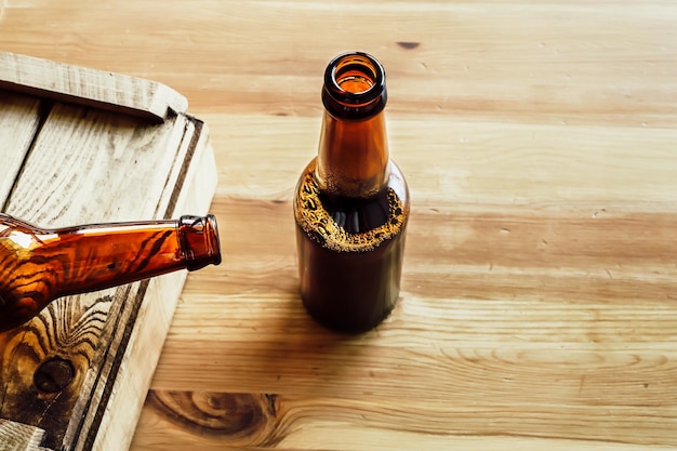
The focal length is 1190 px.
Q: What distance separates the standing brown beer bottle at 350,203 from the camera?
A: The z-distance from the camera to the standing brown beer bottle at 350,203 is 65.8 cm.
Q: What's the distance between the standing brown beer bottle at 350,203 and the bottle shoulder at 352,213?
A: From the standing brown beer bottle at 350,203 to the bottle shoulder at 352,213 it is 0.7 cm.
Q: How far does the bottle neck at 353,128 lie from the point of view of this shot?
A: The z-distance from the camera to the bottle neck at 353,128 is 61.8 cm.
